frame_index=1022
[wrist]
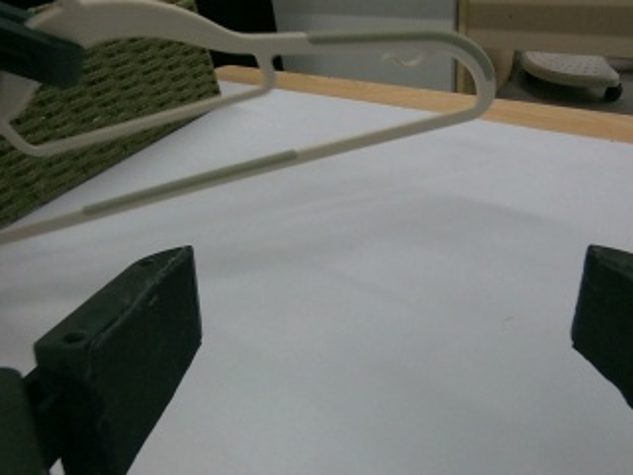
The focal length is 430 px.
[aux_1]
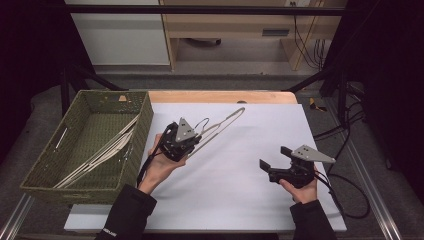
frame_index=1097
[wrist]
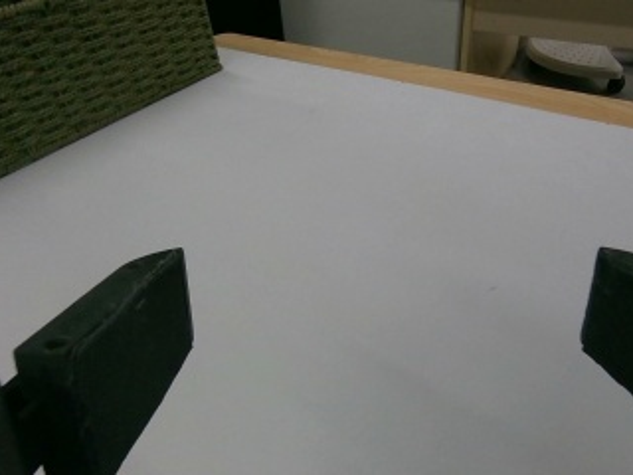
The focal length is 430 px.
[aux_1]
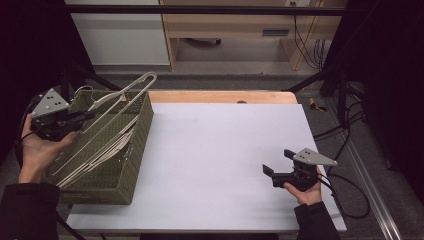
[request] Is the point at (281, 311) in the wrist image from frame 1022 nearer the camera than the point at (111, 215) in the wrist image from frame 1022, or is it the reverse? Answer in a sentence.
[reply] Of the two, the point at (281, 311) in the wrist image from frame 1022 and the point at (111, 215) in the wrist image from frame 1022, the one nearest the camera is the point at (281, 311) in the wrist image from frame 1022.
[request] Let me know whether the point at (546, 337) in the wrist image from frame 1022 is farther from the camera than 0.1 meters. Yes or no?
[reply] Yes
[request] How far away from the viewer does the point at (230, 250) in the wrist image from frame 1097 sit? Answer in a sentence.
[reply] From the lens, the point at (230, 250) in the wrist image from frame 1097 is about 0.292 meters away.
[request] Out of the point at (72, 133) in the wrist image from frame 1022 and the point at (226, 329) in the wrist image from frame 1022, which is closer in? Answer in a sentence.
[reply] Of the point at (226, 329) in the wrist image from frame 1022 and the point at (72, 133) in the wrist image from frame 1022, the one nearer the lens is the point at (226, 329) in the wrist image from frame 1022.
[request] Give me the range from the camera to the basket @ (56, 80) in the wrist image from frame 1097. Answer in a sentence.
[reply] Along the camera's viewing axis, the basket @ (56, 80) in the wrist image from frame 1097 is 0.408 meters out.
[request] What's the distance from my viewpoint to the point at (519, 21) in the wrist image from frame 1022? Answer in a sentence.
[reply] The point at (519, 21) in the wrist image from frame 1022 lies at roughly 1.259 meters from the camera.
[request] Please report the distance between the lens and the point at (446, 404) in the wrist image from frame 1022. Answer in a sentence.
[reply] The picture puts the point at (446, 404) in the wrist image from frame 1022 at a depth of 0.204 meters.
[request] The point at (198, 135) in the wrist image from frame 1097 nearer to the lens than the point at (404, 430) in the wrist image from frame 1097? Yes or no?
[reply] No
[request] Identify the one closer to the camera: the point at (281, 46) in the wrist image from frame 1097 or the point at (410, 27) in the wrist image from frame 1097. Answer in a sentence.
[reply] Looking at the point at (281, 46) in the wrist image from frame 1097 and the point at (410, 27) in the wrist image from frame 1097, the camera sits closer to the point at (281, 46) in the wrist image from frame 1097.
